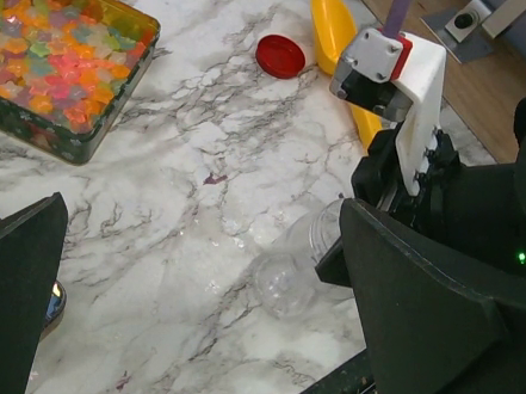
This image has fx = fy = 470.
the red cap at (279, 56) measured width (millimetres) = 62
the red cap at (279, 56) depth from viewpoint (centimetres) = 60.0
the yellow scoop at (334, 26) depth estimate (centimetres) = 59.1
